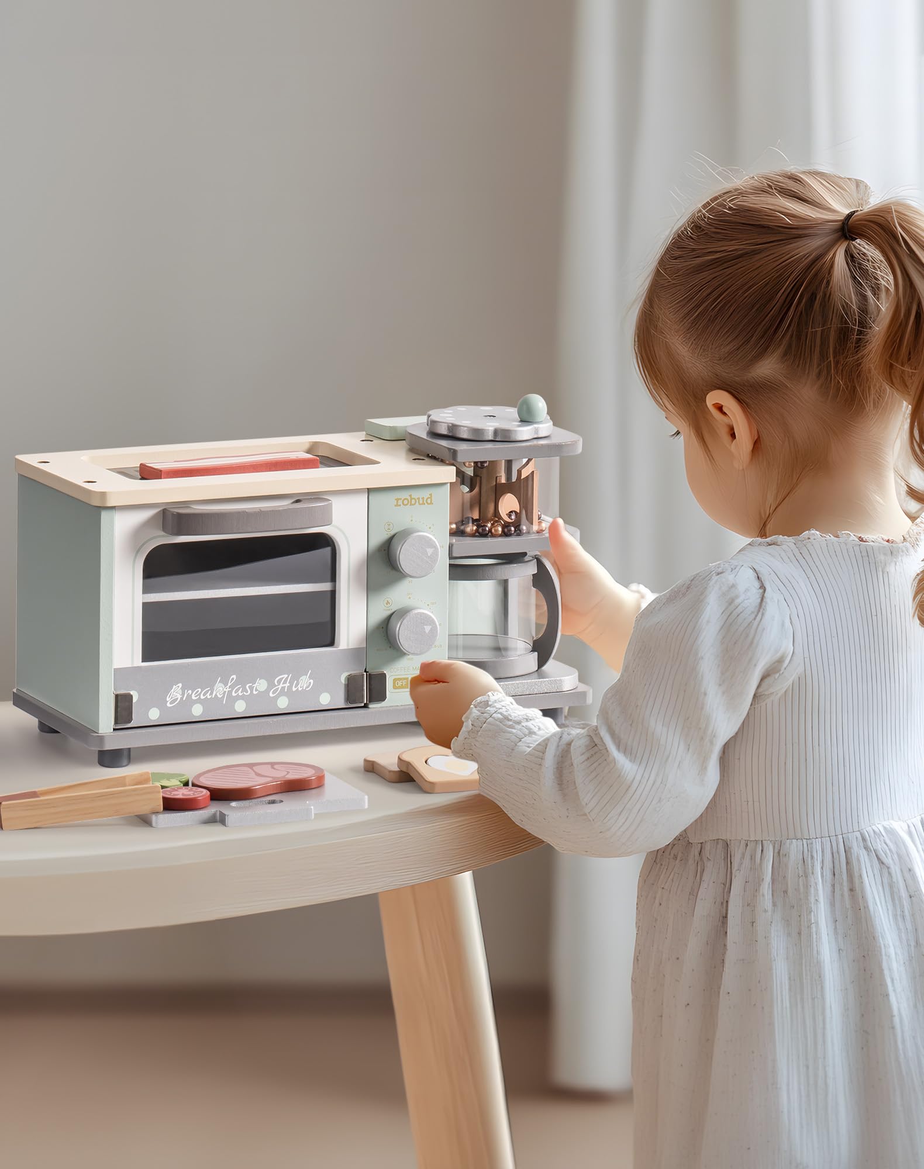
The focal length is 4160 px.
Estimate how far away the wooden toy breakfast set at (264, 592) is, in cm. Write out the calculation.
Edge pixels: (18, 628), (553, 574)
True size ≈ 36.3 cm
Size in pixels = √((553 − 18)² + (628 − 574)²) = 538 px
Depth = focal length × true size ÷ size in pixels = 4160 × 36.3 ÷ 538 = 280.7 cm
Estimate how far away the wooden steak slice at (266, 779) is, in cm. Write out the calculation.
Edge pixels: (191, 784), (324, 773)
True size ≈ 8.6 cm
Size in pixels = √((324 − 191)² + (784 − 773)²) = 133 px
Depth = focal length × true size ÷ size in pixels = 4160 × 8.6 ÷ 133 = 269.0 cm
